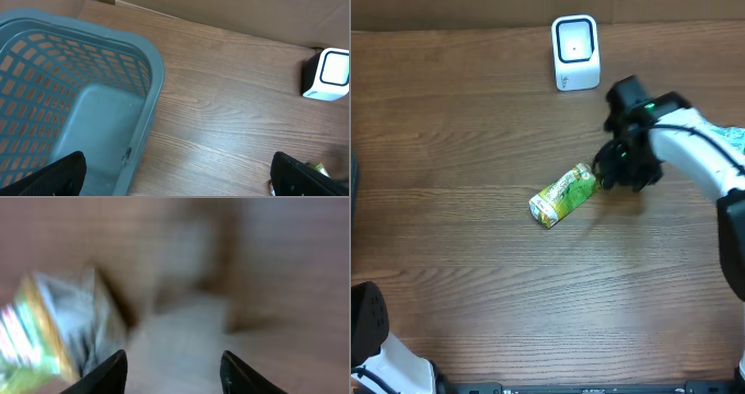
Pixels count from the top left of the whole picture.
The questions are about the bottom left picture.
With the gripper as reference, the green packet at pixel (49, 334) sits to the left.
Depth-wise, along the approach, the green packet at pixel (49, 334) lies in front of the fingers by 4.4 cm.
